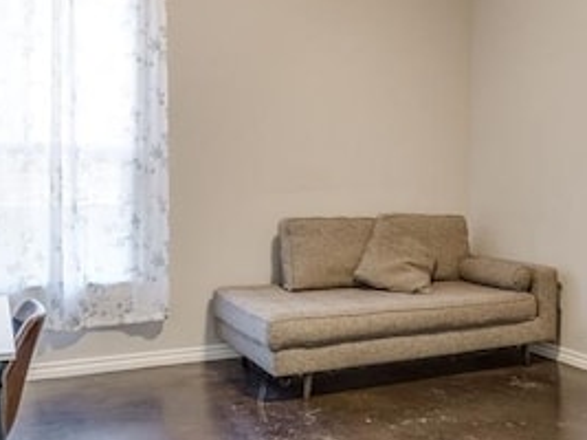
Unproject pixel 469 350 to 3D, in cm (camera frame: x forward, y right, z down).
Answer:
(413, 104, 76)

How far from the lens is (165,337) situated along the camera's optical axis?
4.40 meters

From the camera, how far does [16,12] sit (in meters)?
3.82

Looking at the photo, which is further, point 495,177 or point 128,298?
point 495,177

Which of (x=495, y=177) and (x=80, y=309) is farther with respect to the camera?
(x=495, y=177)

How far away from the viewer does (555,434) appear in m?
3.27

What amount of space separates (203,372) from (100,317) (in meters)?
0.70

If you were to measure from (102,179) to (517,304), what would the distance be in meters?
2.60

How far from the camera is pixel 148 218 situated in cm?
415

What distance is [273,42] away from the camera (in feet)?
14.9

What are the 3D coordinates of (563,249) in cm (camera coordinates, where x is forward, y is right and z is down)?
(444, 174, 18)

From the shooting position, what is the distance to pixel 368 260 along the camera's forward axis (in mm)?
4464

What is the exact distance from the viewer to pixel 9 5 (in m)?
3.80

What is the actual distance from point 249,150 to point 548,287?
6.85 feet

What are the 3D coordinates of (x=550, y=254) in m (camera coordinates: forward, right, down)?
(4.55, 1.69, 0.22)

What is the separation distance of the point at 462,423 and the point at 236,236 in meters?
1.86

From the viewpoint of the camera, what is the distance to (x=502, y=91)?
16.1 ft

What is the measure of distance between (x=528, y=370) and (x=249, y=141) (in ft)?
7.43

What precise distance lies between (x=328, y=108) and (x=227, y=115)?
740 mm

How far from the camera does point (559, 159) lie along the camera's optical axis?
4.44 m
